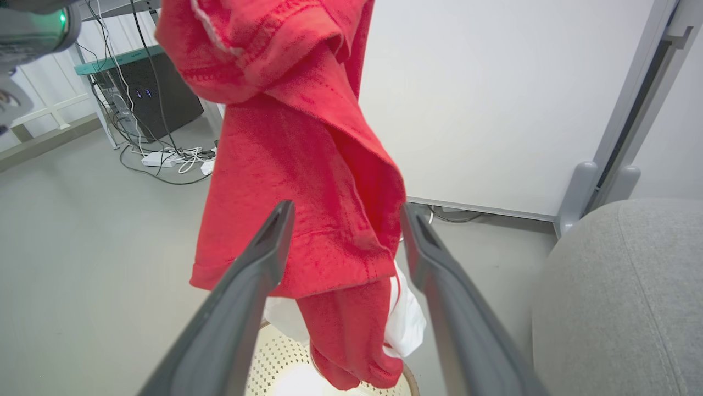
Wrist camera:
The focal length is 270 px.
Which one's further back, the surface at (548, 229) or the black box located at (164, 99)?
Farther: the black box located at (164, 99)

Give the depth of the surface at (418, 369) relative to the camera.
About 19.8 inches from the camera.

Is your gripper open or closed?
Open, with the fingers apart

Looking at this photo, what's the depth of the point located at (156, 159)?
The depth is 56.0 inches.

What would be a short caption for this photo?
Red cloth hanging over a basket

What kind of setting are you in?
An indoor room with a plain grey floor and white panels or walls.

